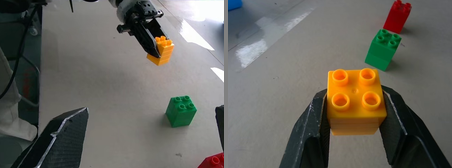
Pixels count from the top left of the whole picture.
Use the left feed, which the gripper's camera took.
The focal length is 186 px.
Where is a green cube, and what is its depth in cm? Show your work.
Location: (181, 110)
Edges: (178, 96), (183, 126)
Apparent size = √((183 - 178)² + (126 - 96)²) = 30 px
True size ≈ 4.5 cm
Depth = focal length × true size / apparent size = 186 × 4.5 / 30 = 27.9 cm
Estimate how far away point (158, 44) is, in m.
0.29
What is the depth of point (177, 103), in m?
0.26
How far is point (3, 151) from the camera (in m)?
0.33
